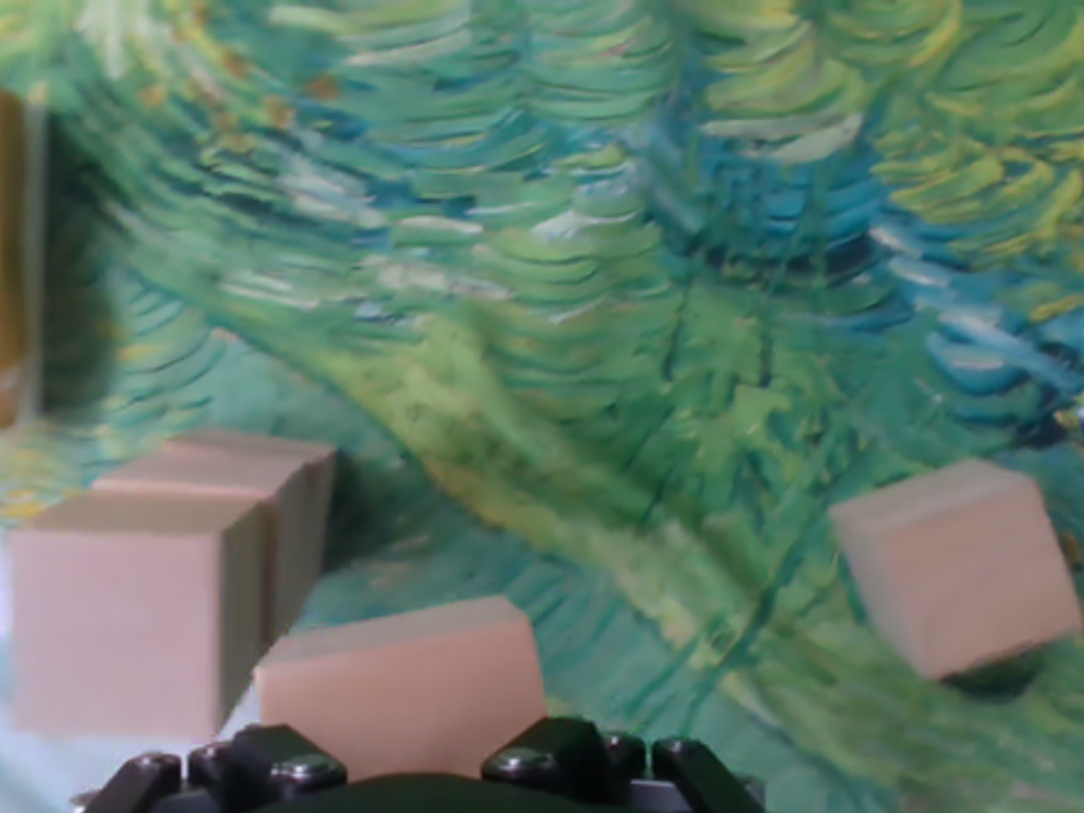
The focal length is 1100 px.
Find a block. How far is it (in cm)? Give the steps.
Pixel: (960, 574)
Opposite edges: (925, 475), (991, 660)
Size in pixels = √((991 − 925)² + (660 − 475)²) = 196 px
Real size ≈ 7.4 cm
Distance from the camera = focal length × real size / size in pixels = 1100 × 7.4 / 196 = 41.5 cm
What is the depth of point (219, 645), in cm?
30.4
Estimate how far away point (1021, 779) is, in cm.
46.5
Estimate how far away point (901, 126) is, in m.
0.44
